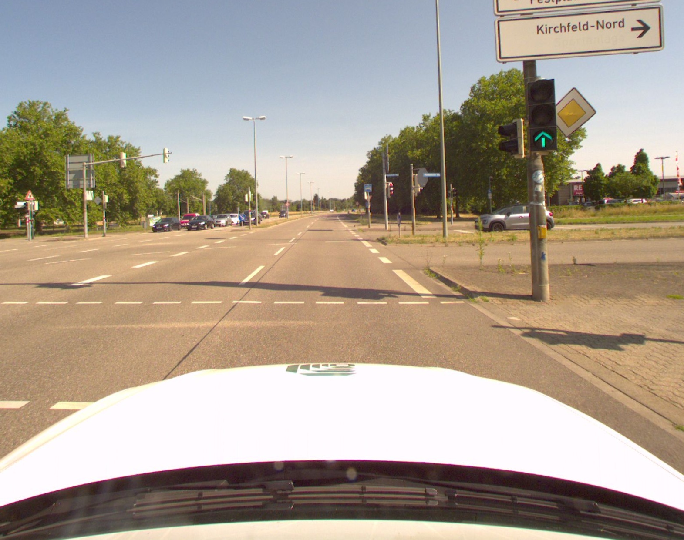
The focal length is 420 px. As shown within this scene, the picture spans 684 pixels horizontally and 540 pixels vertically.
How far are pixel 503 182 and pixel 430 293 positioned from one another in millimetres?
39234

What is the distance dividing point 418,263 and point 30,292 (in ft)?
30.5

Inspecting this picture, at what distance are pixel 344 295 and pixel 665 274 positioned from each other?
6766mm

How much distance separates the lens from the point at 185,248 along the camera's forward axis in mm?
18042

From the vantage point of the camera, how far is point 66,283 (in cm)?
933

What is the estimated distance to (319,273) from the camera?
10603mm

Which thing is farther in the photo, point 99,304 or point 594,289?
point 594,289

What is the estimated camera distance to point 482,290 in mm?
7802

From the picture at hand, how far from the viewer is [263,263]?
486 inches

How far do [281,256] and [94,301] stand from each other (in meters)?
7.44

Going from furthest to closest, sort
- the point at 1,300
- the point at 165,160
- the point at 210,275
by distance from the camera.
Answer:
the point at 165,160
the point at 210,275
the point at 1,300

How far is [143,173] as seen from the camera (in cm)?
6307

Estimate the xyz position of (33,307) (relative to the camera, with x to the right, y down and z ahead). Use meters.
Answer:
(-5.27, 0.63, 7.05)

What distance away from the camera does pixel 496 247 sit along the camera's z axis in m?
16.5

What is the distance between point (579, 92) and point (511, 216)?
17159 millimetres

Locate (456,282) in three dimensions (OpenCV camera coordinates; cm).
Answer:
(218, 21, 850)

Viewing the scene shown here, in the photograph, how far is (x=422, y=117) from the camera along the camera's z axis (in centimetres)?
6176

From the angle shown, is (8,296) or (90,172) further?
(90,172)

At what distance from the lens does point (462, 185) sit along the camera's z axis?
46.1 m

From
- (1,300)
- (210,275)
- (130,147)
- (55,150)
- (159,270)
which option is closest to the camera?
(1,300)

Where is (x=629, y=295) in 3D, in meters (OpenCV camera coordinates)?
(4.64, 0.36, 7.34)

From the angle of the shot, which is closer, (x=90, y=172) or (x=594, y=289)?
(x=594, y=289)

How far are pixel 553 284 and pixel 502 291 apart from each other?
1287 mm
